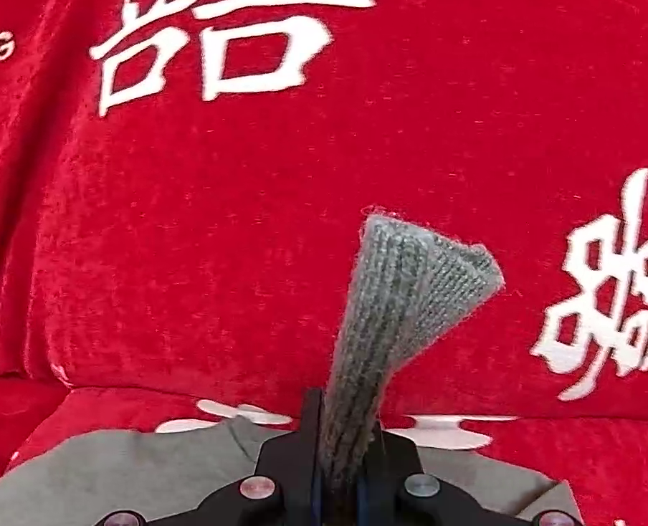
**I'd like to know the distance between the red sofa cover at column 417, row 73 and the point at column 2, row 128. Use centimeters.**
41.8

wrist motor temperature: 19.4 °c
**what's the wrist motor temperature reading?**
it's 19.4 °c

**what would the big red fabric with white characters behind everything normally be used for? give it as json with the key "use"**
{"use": "covering furniture"}

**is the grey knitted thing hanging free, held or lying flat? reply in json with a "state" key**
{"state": "held"}

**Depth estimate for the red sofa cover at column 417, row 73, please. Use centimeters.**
30.2

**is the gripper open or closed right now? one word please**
closed

